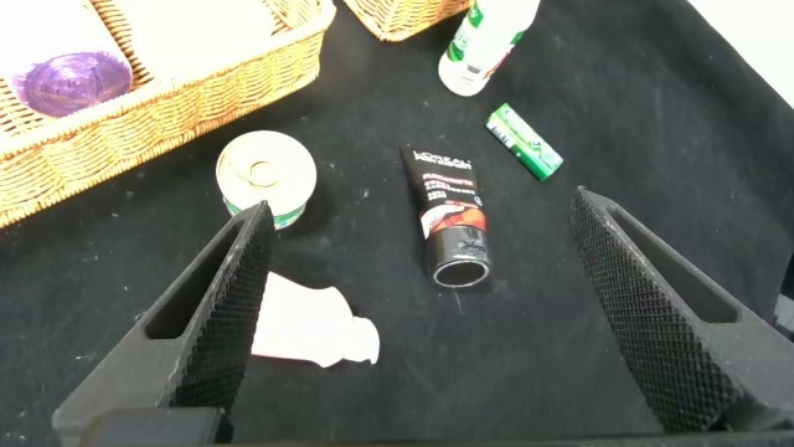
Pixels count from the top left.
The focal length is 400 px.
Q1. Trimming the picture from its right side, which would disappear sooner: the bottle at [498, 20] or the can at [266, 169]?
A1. the bottle

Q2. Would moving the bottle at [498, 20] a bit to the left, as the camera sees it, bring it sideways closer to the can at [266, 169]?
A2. yes

